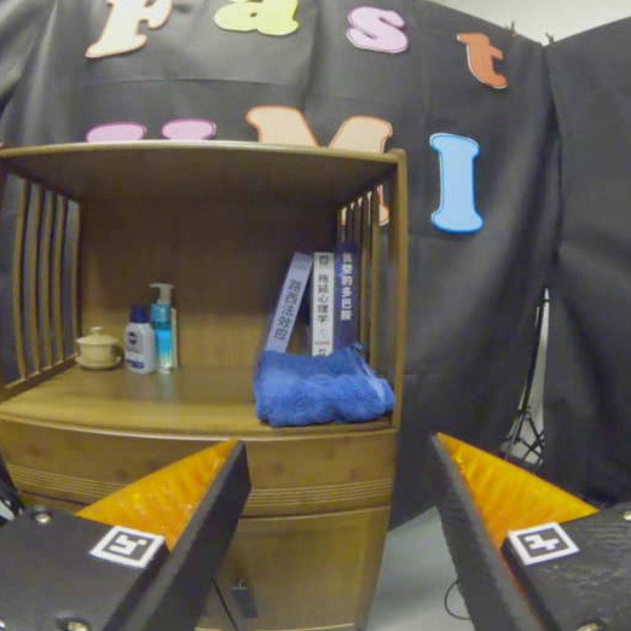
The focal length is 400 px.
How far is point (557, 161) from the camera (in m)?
1.06
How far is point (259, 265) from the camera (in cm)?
79.4
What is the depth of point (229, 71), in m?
0.78
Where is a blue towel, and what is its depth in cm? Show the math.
Pixel: (326, 388)
Edge pixels: (254, 390), (385, 381)
Apparent span = √((385 − 254)² + (390 − 381)²) = 131 px
Actual span ≈ 16.4 cm
Depth = focal length × actual span / apparent span = 400 × 16.4 / 131 = 50.1 cm
